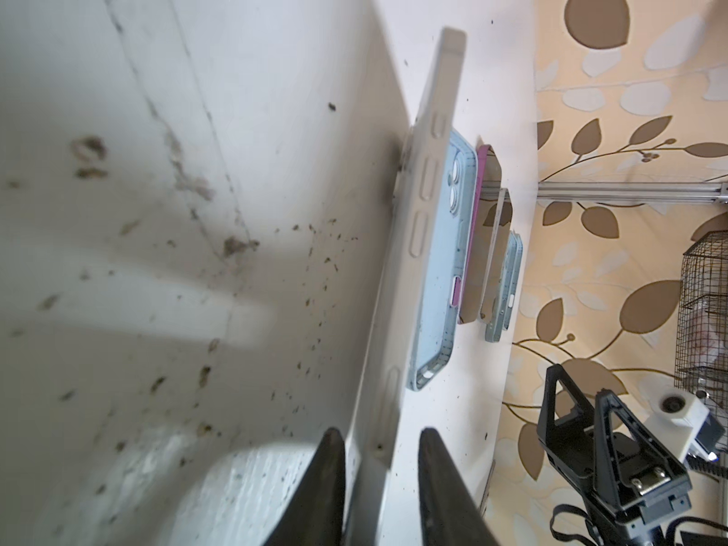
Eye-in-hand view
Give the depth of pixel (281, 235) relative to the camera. 3.7 inches.
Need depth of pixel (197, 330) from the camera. 3.0 inches.
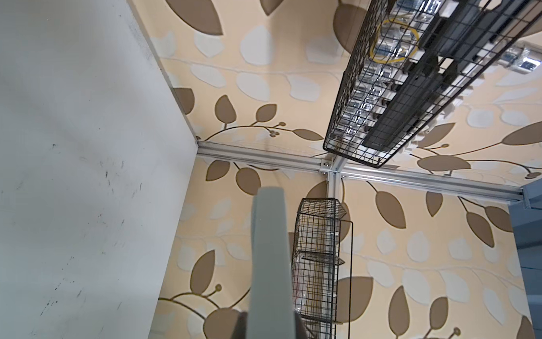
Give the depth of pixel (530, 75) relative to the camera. 17.4 inches.
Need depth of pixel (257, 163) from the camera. 32.5 inches.
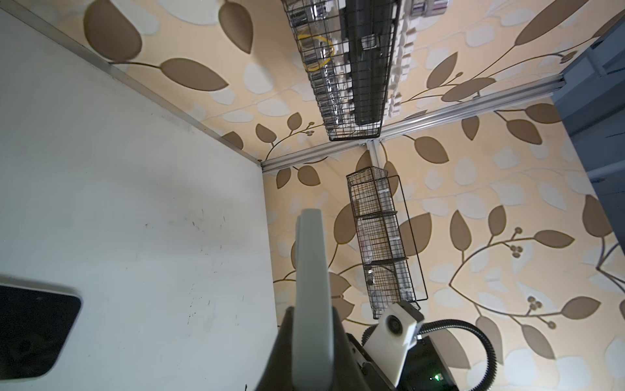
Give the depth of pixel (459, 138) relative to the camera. 27.3 inches.
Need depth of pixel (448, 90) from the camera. 23.8 inches.
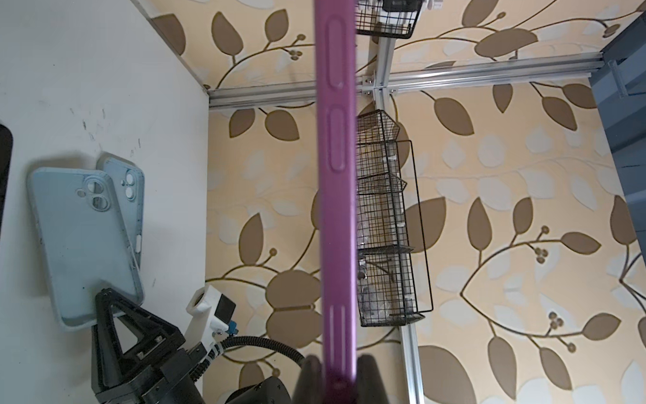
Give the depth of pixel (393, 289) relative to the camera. 25.8 inches.
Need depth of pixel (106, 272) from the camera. 14.7 inches.
